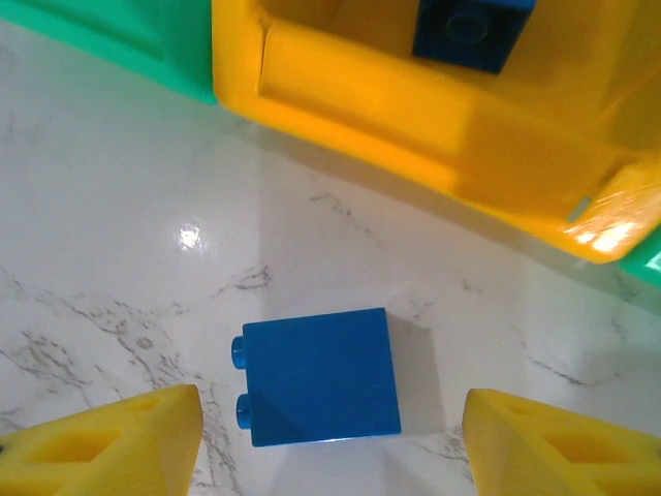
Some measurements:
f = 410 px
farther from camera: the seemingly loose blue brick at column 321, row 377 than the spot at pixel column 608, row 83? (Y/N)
N
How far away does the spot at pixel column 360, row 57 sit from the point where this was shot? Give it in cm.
9.9 cm
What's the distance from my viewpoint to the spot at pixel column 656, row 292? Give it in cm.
12.8 cm
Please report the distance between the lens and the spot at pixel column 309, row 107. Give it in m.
0.111 m
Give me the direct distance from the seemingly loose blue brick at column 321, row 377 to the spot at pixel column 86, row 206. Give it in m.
0.114 m
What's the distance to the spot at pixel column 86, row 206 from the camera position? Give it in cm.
15.3 cm
